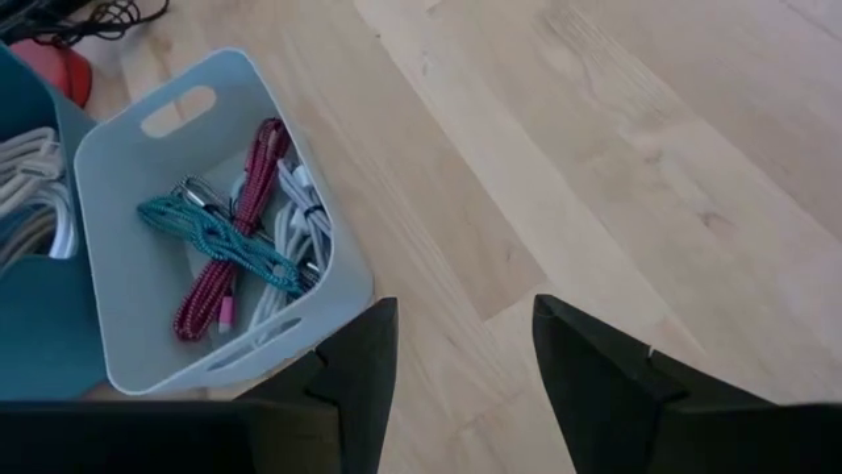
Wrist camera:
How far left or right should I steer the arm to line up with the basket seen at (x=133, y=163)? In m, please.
Left 0.227m
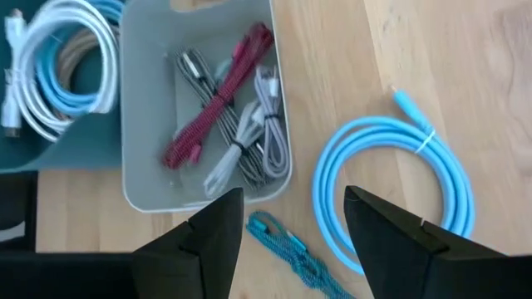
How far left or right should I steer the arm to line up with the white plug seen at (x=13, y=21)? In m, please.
Left 0.293m
